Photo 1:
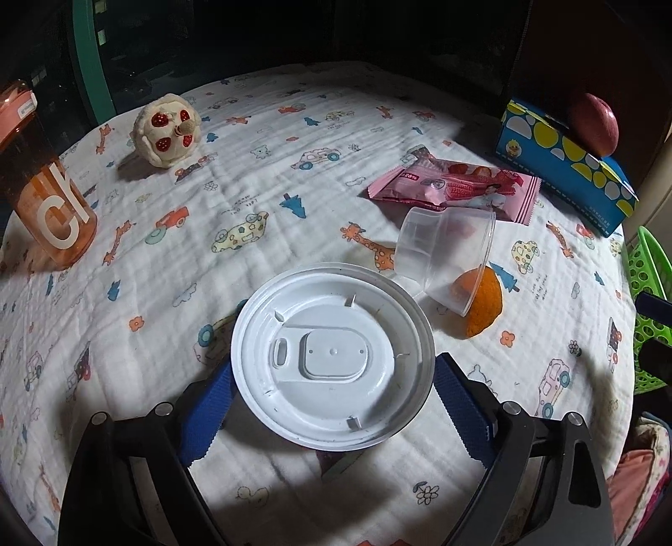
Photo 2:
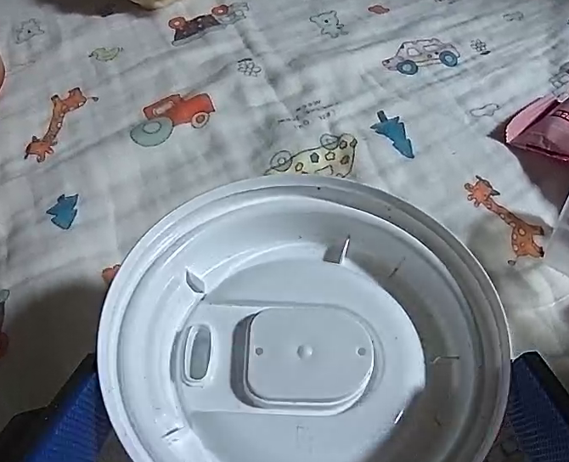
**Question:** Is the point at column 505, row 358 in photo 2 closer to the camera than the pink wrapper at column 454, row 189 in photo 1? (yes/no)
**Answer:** yes

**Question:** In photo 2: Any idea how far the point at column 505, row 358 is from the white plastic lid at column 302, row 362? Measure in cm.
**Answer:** ~4.9 cm

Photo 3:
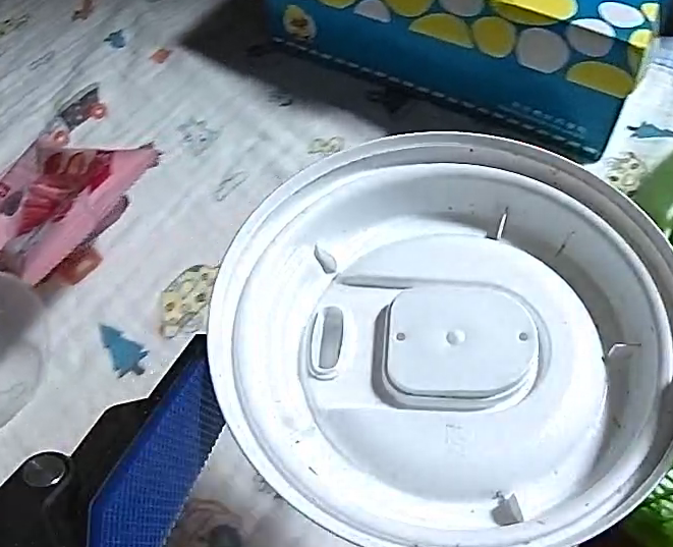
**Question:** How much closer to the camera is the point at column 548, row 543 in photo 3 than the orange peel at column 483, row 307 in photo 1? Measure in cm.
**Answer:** 3.5 cm

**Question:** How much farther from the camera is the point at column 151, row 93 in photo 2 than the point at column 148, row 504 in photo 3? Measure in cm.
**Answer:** 17.7 cm

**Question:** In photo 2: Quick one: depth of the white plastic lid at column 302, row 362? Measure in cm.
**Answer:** ~12.1 cm

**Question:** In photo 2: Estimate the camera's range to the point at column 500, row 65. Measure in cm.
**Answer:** ~29.8 cm

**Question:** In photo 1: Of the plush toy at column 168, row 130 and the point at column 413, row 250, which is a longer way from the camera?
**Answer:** the plush toy at column 168, row 130

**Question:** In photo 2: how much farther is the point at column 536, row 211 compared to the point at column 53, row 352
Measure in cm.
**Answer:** ~4.9 cm

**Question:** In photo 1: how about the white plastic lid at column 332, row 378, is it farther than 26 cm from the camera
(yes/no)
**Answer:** no

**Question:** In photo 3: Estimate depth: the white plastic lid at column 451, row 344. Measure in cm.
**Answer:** ~12.0 cm

